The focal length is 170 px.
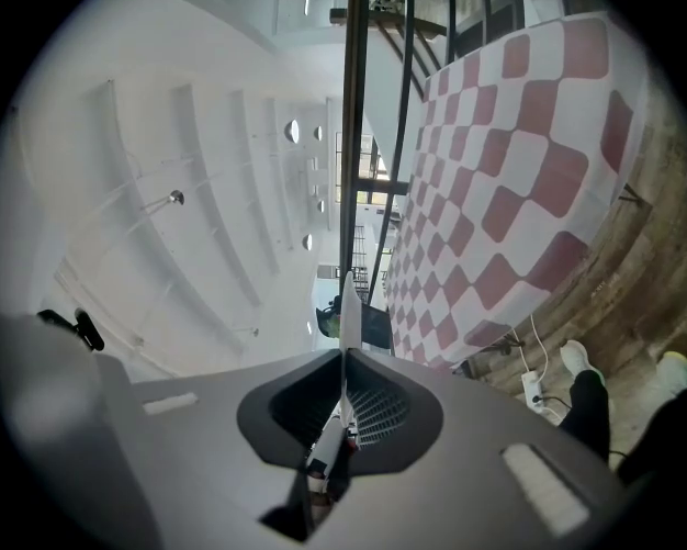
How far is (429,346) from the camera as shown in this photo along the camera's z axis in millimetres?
445

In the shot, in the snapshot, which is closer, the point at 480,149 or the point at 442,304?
the point at 480,149

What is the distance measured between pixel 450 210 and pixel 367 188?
50.7 centimetres

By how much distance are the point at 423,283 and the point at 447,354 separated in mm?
244

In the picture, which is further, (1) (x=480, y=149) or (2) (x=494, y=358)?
(2) (x=494, y=358)

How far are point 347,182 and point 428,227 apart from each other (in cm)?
46.1

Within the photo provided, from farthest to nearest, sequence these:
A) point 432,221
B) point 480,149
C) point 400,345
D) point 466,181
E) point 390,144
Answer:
1. point 390,144
2. point 400,345
3. point 432,221
4. point 466,181
5. point 480,149

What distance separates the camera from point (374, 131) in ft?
5.281

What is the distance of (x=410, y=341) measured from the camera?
0.586 m

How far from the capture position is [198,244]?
2.695m

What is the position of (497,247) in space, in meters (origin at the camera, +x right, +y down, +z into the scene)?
(0.266, -0.047, 0.223)

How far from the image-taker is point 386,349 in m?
1.351

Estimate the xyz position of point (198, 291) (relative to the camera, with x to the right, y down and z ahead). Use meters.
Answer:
(-2.850, 0.332, 2.681)

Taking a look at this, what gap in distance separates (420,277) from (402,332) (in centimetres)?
28.2

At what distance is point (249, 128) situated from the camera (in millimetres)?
3047

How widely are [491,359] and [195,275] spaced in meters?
4.390

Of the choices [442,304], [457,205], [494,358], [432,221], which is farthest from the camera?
[494,358]

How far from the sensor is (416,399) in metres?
0.059

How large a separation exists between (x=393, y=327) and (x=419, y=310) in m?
0.319

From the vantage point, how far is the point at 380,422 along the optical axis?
0.246 ft

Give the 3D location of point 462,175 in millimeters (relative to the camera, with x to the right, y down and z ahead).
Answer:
(277, -233, 302)

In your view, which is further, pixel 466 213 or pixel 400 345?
pixel 400 345

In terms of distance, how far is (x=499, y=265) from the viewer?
21.9 cm
